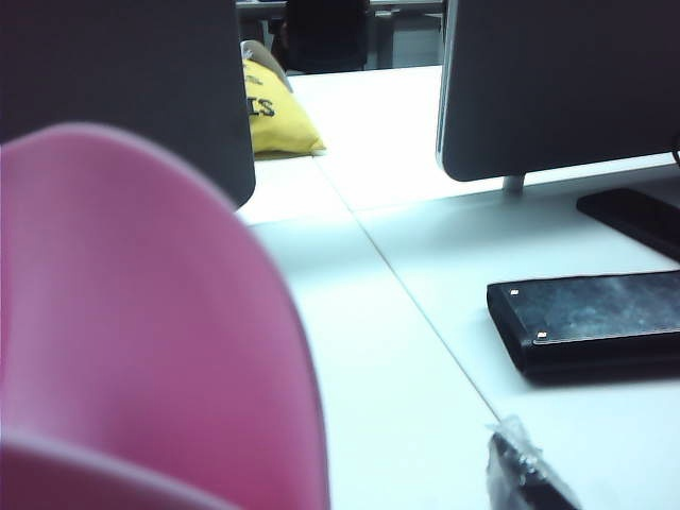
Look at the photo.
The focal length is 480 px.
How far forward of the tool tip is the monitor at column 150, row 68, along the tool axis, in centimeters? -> Approximately 35.2 cm.
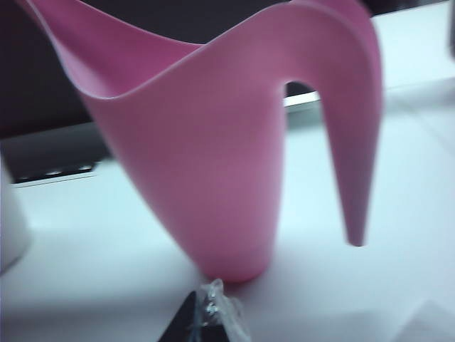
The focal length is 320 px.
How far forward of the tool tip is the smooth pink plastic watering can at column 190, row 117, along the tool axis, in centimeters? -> Approximately 9.9 cm.
